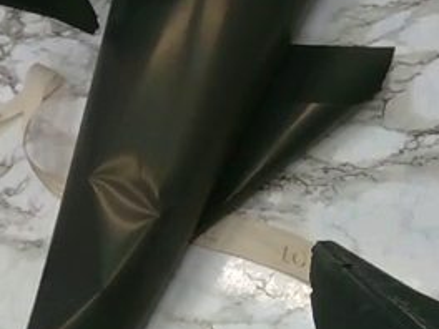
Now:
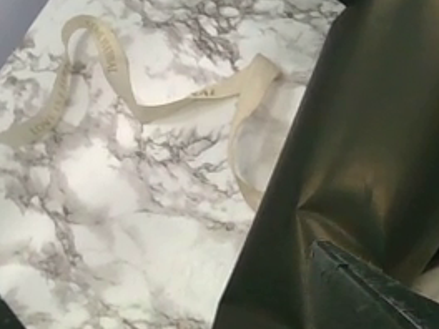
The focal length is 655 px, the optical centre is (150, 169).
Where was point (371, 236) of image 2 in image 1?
[160, 220]
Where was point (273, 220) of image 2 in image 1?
[73, 226]
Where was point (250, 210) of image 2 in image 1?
[55, 223]
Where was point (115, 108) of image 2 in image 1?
out of view
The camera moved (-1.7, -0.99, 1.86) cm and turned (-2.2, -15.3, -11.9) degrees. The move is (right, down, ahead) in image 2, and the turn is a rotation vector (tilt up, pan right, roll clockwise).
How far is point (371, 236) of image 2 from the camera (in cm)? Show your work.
Same point in image 1: (160, 220)
Lens distortion: small
Without the rotation = (160, 220) rotated by (2.2, 15.3, 11.9) degrees = (330, 216)
Shift in x = 330 - 371 = -41 px
Pixels from centre = 330 - 150 = 180 px
Depth = (focal length * move right - pixels from centre * move ahead) / shift = (655 * (-1.7) - 180 * 1.86) / (-41) = (-1113.5 - 334.8) / (-41) = -1448.3 / (-41) = 35.3 cm
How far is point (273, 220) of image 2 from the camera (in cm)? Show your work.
Same point in image 1: (73, 226)
Lens distortion: small
Without the rotation = (73, 226) rotated by (2.2, 15.3, 11.9) degrees = (240, 202)
Shift in x = 240 - 273 = -33 px
Pixels from centre = 240 - 150 = 90 px
Depth = (focal length * move right - pixels from centre * move ahead) / shift = (655 * (-1.7) - 90 * 1.86) / (-33) = (-1113.5 - 167.4) / (-33) = -1280.9 / (-33) = 38.8 cm
